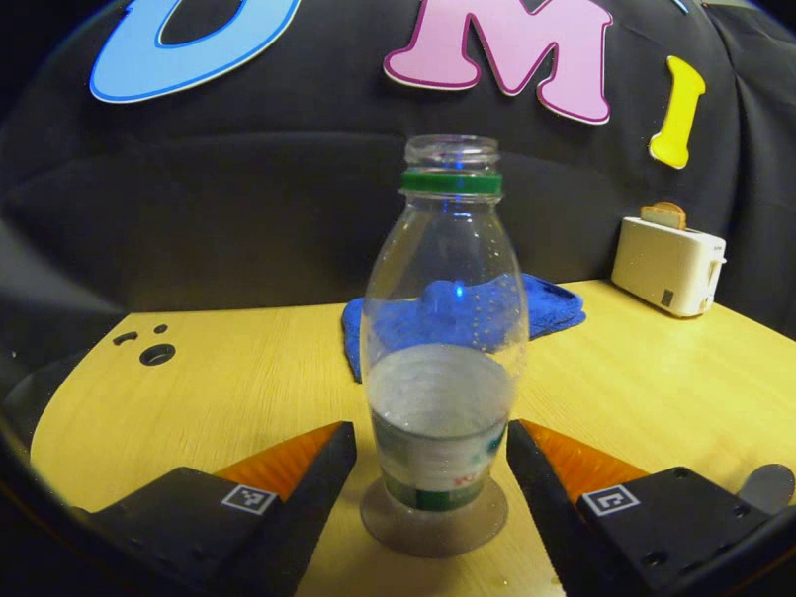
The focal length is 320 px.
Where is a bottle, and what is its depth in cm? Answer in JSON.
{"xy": [444, 332], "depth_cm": 9.5}
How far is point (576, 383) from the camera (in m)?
0.309
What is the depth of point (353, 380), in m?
0.303
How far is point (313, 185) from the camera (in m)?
0.369
